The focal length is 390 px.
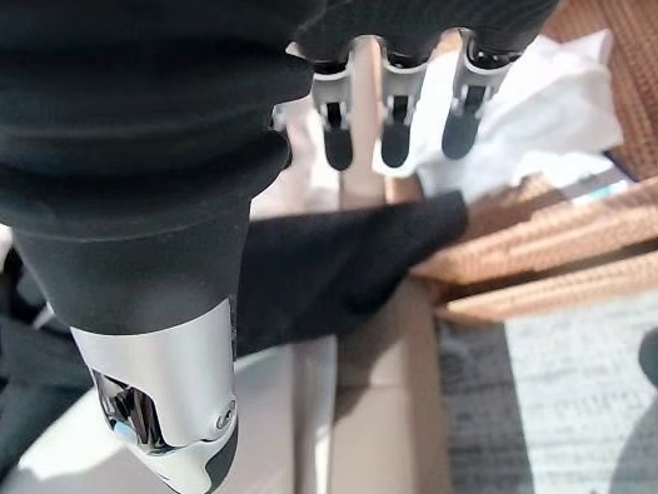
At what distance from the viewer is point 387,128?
0.170 m

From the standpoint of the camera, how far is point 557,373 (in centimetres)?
48.3

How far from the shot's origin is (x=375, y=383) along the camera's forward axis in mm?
361

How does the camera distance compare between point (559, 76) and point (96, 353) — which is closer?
point (96, 353)

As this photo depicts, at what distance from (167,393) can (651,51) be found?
0.551m

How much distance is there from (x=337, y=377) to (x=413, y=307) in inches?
4.38

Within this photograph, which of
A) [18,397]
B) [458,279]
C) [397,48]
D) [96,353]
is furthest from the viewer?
[458,279]

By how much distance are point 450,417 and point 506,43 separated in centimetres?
53.7

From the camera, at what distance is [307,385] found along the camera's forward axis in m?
0.360

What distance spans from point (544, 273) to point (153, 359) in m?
0.450

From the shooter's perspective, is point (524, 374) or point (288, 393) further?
point (524, 374)

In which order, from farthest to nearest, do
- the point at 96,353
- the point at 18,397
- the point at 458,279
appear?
the point at 458,279
the point at 18,397
the point at 96,353

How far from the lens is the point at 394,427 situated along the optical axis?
0.345m

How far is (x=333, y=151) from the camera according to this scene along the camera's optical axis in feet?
0.575

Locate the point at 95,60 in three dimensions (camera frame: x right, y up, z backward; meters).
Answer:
(-0.026, 0.021, -0.046)

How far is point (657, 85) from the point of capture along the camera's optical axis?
40.1cm

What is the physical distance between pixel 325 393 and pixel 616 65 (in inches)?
18.20

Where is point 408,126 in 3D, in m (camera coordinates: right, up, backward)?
(0.034, 0.051, -0.168)

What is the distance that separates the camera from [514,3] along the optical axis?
9.1 cm

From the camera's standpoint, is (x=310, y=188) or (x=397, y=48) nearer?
(x=397, y=48)

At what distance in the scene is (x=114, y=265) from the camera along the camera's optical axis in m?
0.062

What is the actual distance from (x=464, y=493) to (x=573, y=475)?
13.5cm

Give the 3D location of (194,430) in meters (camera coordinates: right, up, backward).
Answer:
(-0.027, -0.037, -0.078)
